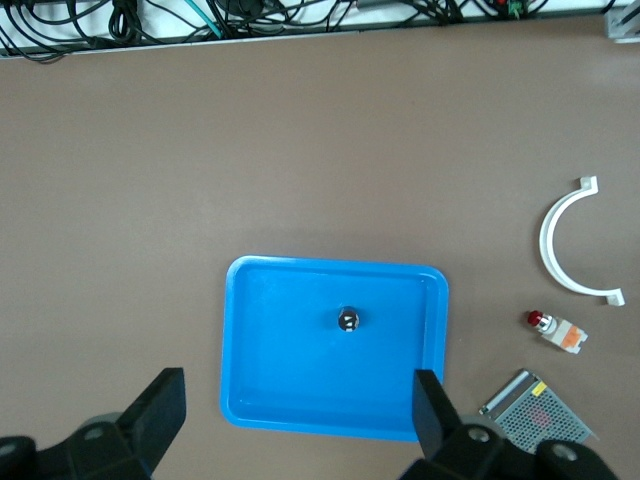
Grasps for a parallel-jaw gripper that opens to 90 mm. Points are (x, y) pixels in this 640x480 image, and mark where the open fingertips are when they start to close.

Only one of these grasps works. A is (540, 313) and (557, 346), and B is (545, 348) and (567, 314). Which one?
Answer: B

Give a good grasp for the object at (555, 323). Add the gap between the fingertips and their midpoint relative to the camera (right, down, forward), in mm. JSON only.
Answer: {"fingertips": [[542, 345], [561, 312]], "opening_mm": 58, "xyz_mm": [350, 129, 589]}

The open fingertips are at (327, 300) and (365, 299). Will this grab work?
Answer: No

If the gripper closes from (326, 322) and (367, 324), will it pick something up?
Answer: Yes

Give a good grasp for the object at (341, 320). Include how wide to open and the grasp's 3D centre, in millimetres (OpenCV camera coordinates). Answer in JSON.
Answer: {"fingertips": [[331, 318], [363, 318]], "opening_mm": 48, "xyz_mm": [36, 112, 587]}

